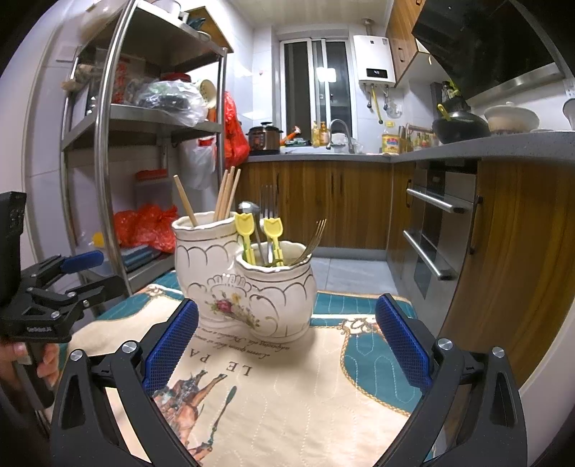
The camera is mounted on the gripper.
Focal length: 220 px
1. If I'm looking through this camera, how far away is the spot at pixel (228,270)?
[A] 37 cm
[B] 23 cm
[B]
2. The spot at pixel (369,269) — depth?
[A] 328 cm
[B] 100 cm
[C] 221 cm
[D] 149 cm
[D]
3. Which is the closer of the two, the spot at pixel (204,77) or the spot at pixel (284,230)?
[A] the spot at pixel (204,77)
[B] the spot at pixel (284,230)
[A]
